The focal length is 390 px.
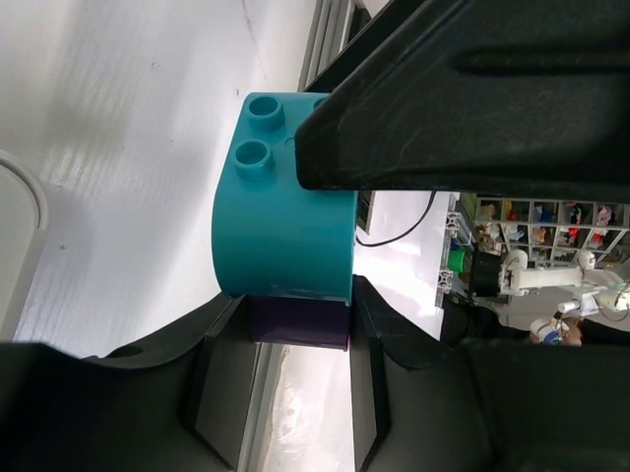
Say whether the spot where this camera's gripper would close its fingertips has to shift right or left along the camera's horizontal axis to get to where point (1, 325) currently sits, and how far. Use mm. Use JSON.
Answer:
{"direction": "left", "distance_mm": 86}

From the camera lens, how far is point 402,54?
0.067m

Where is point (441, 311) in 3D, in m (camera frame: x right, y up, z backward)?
(0.265, -0.151, -0.810)

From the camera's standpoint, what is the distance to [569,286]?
0.958 m

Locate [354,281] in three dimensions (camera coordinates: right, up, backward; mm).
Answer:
(14, -14, -132)

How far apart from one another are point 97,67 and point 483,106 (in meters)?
0.172

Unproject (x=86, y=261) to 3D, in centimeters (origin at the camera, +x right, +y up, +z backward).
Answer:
(-10.4, -1.0, -17.4)

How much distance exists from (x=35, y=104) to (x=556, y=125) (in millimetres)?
179

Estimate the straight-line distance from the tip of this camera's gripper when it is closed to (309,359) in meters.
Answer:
0.214

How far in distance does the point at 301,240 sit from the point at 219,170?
0.171 meters

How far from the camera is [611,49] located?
0.064 m

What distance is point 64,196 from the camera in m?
0.164

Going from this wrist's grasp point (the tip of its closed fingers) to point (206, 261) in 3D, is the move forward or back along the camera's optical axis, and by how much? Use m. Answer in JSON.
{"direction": "forward", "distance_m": 0.089}

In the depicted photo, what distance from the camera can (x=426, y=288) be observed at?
0.691 m

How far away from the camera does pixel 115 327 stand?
190 millimetres

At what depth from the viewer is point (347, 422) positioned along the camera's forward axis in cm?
43.3

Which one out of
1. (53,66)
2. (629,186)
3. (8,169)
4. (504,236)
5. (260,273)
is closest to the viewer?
(629,186)

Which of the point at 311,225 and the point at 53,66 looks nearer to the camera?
the point at 311,225

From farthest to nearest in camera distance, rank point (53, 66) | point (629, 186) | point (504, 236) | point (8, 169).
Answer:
point (504, 236) > point (53, 66) > point (8, 169) > point (629, 186)

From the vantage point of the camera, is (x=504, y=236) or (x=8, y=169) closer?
(x=8, y=169)

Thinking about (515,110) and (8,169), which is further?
(8,169)

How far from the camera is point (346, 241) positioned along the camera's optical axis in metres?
0.085

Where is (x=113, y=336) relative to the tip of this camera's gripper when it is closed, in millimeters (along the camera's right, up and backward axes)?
(-93, -31, -39)

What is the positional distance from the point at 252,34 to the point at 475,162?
0.233 m

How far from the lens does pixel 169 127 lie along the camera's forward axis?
0.679 feet
